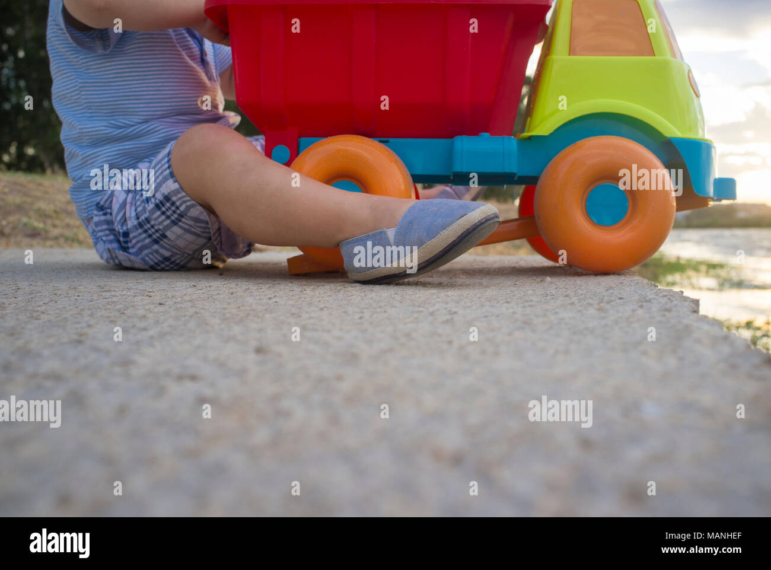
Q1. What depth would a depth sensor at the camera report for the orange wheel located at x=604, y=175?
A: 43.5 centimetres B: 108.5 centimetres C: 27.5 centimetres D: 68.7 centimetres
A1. D

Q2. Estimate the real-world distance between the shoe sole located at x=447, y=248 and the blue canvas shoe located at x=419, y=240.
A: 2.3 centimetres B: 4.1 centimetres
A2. A

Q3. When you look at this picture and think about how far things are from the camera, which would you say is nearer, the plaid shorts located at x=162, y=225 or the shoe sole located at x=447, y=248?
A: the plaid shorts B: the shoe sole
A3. B

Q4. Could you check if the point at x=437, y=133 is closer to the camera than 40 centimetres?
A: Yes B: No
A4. B

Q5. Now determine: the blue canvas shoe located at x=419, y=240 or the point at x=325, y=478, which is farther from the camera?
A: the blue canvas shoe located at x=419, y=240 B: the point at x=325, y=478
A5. A

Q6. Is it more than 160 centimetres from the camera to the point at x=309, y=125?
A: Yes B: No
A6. B

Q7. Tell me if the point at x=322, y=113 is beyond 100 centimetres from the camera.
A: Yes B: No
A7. B

